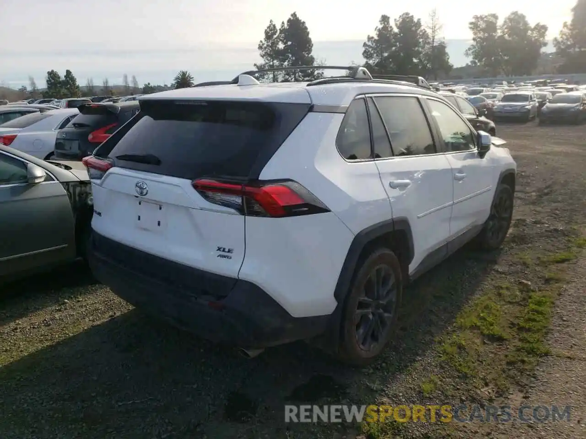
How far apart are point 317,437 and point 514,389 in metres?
1.32

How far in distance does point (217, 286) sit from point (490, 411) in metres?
1.77

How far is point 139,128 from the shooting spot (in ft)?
10.9

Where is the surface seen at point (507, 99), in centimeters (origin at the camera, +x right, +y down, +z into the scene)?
(1157, -650, 2691)

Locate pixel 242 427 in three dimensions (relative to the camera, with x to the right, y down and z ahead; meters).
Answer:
(-0.28, 1.16, 2.76)

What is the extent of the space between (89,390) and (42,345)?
807 millimetres

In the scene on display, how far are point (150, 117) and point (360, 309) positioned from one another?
1870 millimetres

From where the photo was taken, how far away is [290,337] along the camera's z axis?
2717 millimetres

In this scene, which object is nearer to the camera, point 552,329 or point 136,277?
point 136,277

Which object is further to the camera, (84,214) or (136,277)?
(84,214)

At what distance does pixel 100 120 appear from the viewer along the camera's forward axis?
27.0ft

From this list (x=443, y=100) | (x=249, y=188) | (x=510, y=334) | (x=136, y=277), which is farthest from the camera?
(x=443, y=100)

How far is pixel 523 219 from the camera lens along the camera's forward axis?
695 cm

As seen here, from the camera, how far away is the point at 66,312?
13.8ft

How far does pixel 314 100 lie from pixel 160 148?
0.98 meters

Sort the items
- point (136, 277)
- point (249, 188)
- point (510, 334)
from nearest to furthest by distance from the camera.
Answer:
point (249, 188)
point (136, 277)
point (510, 334)

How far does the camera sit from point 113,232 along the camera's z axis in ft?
10.6

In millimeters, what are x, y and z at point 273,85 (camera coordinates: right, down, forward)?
(-132, -887, 3295)

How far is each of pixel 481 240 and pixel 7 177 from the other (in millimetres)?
4641

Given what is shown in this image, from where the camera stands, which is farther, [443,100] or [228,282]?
[443,100]

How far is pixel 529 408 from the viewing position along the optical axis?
9.66 feet

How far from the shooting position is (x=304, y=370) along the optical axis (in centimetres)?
332

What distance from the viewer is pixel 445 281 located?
15.7ft
